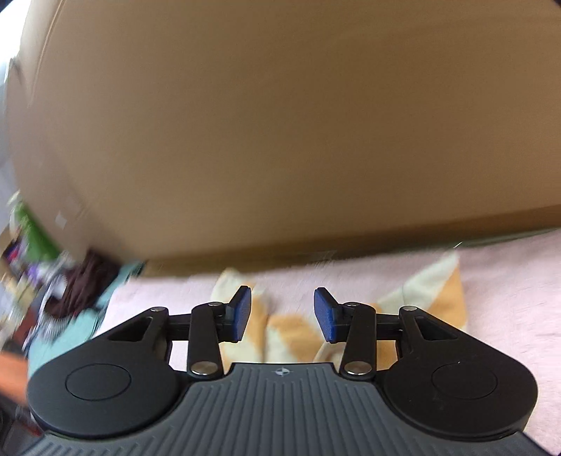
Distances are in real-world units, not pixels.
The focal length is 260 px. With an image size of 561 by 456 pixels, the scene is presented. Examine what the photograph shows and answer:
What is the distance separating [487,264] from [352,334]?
4.58 inches

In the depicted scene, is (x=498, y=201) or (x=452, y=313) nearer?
(x=452, y=313)

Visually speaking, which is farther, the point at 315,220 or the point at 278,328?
the point at 315,220

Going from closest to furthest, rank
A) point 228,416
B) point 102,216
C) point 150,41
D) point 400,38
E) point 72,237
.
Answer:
point 228,416, point 400,38, point 150,41, point 102,216, point 72,237

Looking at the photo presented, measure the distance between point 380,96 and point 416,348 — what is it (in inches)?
5.30

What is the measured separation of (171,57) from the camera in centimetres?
14.9

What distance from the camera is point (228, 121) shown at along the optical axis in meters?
0.18

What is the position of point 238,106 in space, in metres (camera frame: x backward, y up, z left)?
(-0.168, 0.087, 0.032)

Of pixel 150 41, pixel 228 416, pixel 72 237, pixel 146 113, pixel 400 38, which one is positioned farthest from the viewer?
pixel 72 237

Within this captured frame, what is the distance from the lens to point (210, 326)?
0.263 feet

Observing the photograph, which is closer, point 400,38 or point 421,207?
point 400,38

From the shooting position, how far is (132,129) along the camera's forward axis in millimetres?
215

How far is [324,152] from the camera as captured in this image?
0.572ft

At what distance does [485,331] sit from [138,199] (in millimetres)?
366

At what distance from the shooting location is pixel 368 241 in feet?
0.73

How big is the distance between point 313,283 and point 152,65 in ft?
0.71

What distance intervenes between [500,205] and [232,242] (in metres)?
0.27

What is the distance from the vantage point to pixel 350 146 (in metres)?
0.16

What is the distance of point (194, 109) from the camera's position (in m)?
0.18

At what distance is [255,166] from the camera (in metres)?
0.20

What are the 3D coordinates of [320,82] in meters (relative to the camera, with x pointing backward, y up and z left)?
(-0.139, 0.089, -0.022)

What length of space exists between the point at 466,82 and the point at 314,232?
0.578 feet

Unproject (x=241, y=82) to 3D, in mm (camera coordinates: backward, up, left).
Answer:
(-153, 99, 29)
